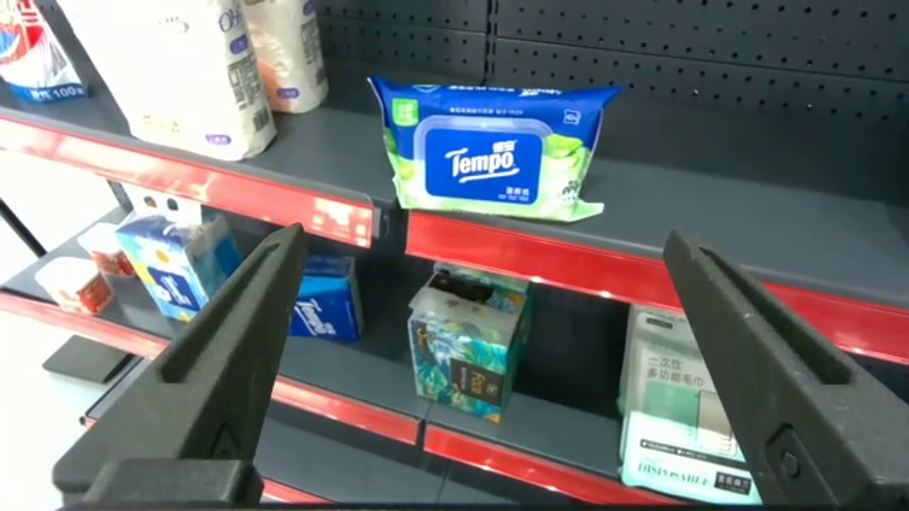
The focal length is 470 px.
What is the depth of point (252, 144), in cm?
46.0
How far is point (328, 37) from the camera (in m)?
0.66
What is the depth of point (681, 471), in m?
0.60
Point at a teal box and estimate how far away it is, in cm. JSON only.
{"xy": [470, 341], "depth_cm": 57.2}
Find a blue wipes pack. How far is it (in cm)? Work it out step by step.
Location: (490, 144)
Edge pixels: (387, 146), (591, 154)
Size in the image = sqrt((591 - 387)**2 + (154 - 146)**2) = 204 px
Real size ~ 17.2 cm
Depth = focal length * real size / size in the image = 470 * 17.2 / 204 = 39.6 cm
